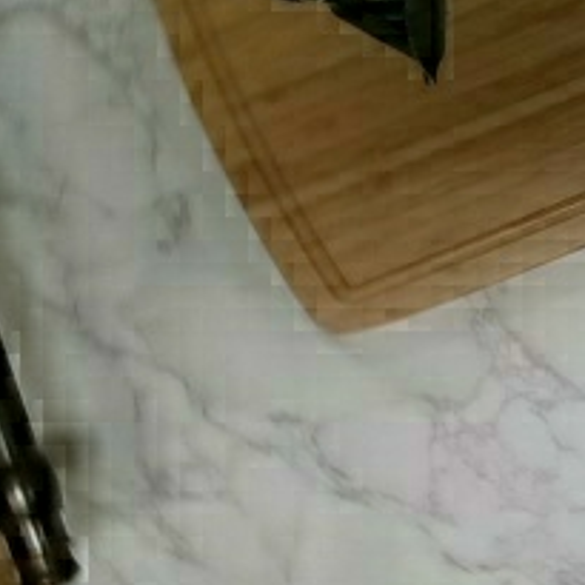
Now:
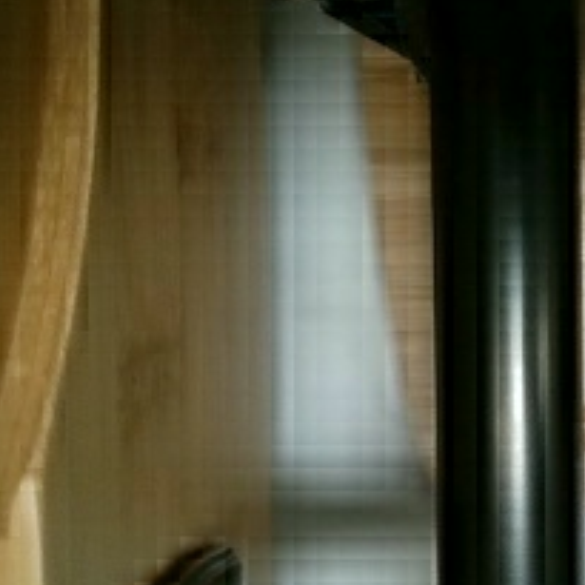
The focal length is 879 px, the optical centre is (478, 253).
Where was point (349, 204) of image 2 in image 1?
[248, 229]
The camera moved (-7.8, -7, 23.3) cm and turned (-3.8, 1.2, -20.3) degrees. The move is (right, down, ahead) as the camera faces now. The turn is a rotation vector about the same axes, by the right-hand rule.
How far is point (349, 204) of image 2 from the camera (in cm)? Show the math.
Same point in image 1: (248, 229)
Lens distortion: small
With the camera's turn undone = (248, 229) rotated by (3.8, -1.2, 20.3) degrees = (260, 89)
Disparity in y = 89 − 204 = -115 px
Pixels from centre = 89 − 253 = -164 px
Depth = (focal length × move down − pixels from centre × move ahead) ÷ disparity = (879 × (-7) − (-164) × 23.3) ÷ (-115) = (-6153 − (-3821.2)) ÷ (-115) = -2331.8 ÷ (-115) = 20.3 cm
